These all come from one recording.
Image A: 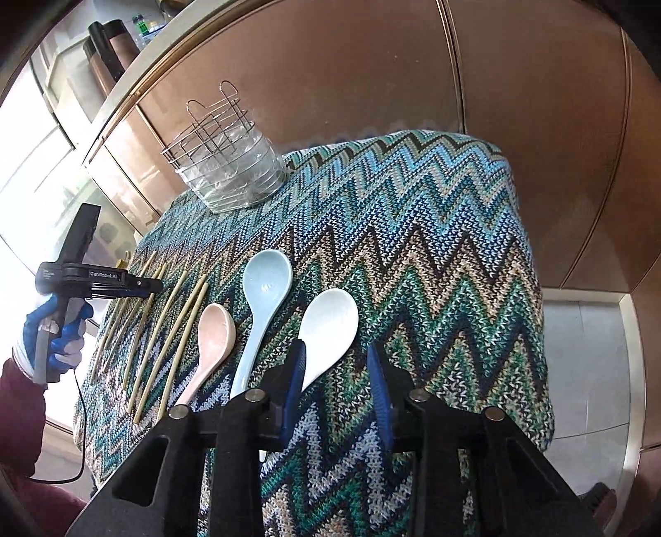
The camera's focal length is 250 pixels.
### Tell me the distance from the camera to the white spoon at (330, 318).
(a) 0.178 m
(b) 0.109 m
a

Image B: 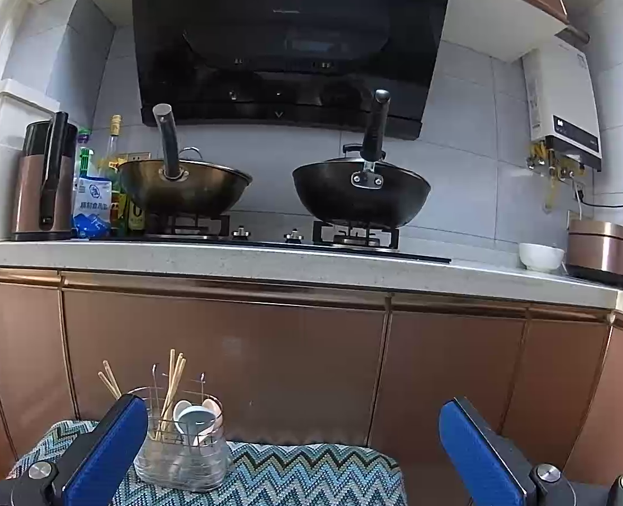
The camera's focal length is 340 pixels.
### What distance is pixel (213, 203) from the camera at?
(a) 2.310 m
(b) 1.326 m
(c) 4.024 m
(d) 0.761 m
d

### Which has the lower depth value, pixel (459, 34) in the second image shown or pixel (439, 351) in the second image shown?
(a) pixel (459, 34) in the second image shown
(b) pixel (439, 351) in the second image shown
b

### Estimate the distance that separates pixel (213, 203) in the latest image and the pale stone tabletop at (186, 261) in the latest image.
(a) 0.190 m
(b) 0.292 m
b

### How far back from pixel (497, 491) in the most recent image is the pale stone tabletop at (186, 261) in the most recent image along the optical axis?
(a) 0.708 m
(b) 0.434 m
b

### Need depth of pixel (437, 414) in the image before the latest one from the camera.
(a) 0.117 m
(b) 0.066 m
b

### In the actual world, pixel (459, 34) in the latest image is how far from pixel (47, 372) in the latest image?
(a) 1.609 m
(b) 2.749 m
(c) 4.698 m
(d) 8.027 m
a

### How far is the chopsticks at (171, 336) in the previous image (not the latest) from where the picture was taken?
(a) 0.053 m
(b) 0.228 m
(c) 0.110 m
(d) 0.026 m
b

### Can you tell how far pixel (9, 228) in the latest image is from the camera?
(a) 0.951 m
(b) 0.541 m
b

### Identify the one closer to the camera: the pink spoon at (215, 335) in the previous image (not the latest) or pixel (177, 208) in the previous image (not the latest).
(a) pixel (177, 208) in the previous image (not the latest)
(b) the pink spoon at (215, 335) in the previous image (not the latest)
b

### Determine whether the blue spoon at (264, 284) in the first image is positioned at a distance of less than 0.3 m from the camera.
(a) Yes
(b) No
a

